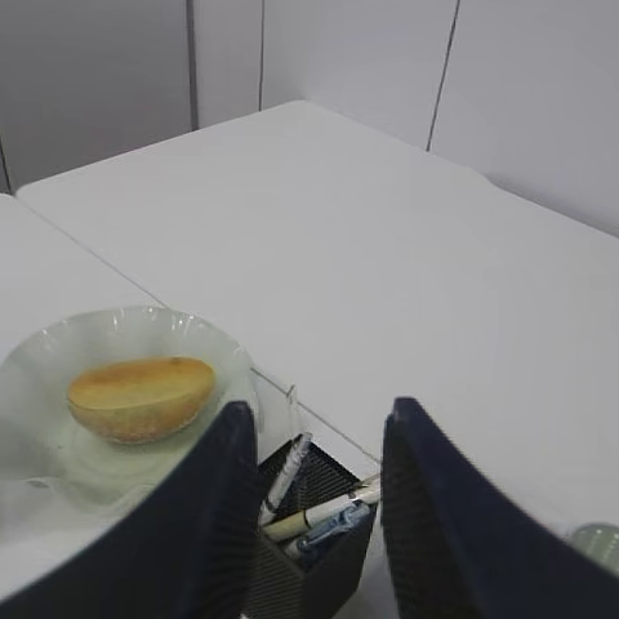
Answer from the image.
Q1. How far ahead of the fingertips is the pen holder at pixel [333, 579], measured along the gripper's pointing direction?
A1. 193mm

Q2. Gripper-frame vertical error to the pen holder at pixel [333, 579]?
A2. 268mm down

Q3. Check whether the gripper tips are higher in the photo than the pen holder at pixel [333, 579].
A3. Yes

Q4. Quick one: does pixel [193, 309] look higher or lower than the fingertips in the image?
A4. Higher

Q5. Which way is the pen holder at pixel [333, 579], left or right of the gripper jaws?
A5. Right

